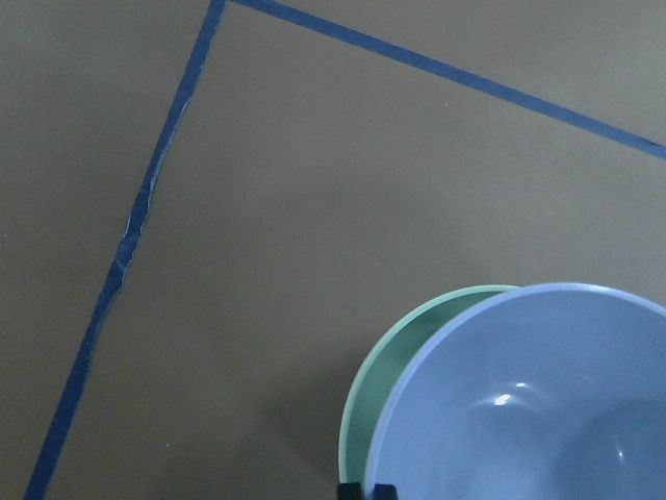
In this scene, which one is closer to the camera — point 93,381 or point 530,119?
point 93,381

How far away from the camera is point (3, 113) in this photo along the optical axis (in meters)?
0.269

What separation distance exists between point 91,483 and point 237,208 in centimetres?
16.5

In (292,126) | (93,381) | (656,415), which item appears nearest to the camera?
(656,415)

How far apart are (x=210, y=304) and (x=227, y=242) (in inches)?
1.45

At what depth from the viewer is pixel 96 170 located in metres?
0.273

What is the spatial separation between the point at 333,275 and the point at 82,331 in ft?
0.461

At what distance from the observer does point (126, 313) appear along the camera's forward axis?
10.45 inches

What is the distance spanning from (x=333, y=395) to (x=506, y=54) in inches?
9.66

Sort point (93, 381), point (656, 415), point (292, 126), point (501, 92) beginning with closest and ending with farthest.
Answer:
point (656, 415) < point (93, 381) < point (292, 126) < point (501, 92)

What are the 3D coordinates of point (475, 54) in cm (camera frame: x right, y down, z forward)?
(9.3, -13.0, 31.7)

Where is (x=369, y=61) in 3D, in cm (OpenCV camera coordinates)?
(2.3, -12.0, 30.5)

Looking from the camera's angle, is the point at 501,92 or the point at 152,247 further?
the point at 501,92

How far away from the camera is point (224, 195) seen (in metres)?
0.282

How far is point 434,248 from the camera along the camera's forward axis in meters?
0.297

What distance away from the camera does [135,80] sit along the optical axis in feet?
0.926

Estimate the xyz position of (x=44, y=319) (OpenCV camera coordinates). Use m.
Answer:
(-0.155, 0.036, 0.259)

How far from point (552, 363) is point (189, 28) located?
268mm

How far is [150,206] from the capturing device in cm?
27.5

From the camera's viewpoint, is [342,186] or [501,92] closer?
[342,186]

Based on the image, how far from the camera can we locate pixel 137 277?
269mm

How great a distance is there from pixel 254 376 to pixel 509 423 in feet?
0.443

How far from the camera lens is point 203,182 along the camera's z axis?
281 millimetres
